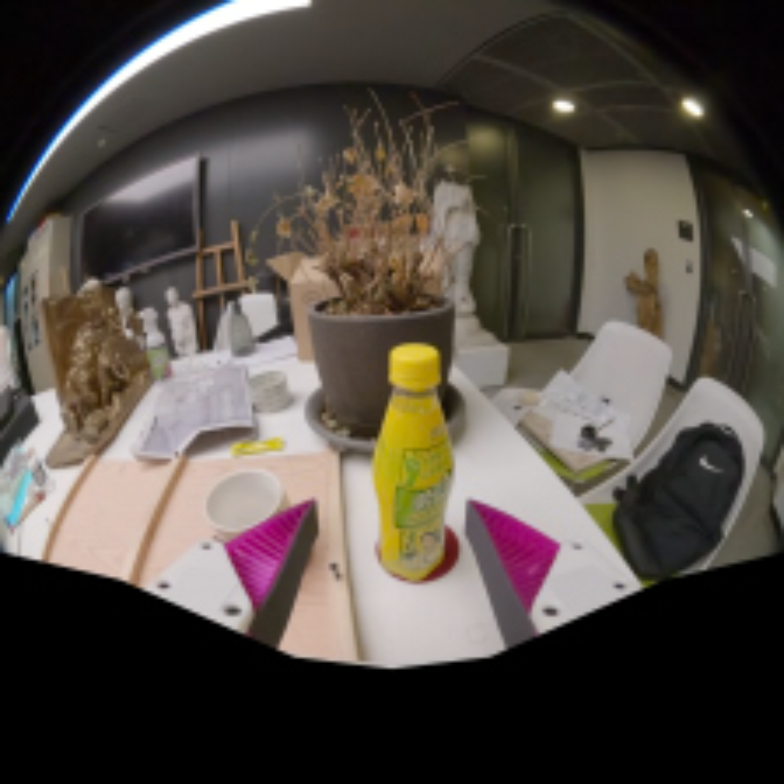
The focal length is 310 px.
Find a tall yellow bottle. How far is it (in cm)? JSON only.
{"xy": [411, 460], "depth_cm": 19.7}
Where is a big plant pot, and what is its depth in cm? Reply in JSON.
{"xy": [348, 351], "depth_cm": 39.5}
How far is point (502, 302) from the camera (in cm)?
298.4
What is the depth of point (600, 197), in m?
2.42
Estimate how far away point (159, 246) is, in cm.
170.6
